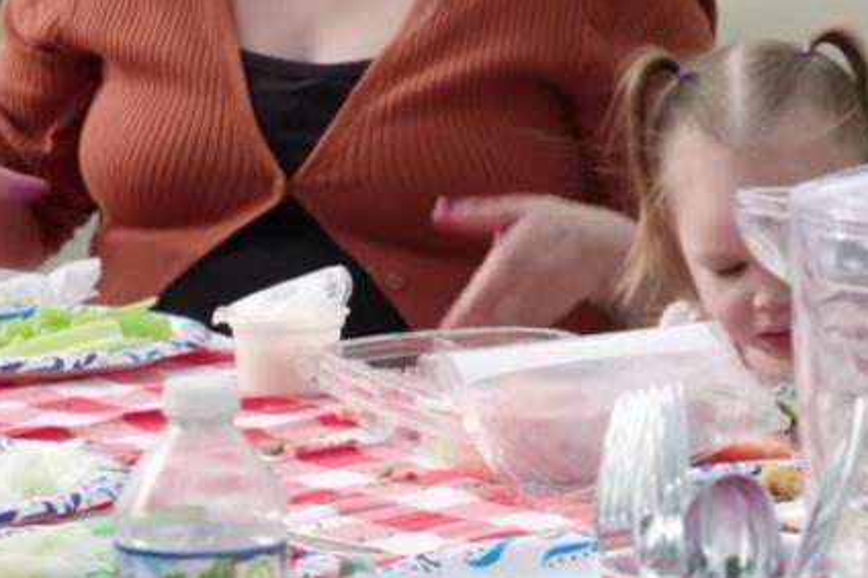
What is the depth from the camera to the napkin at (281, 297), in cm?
270.5
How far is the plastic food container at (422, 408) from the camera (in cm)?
246.7
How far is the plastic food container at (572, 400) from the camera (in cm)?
225.4
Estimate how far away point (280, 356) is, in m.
2.693
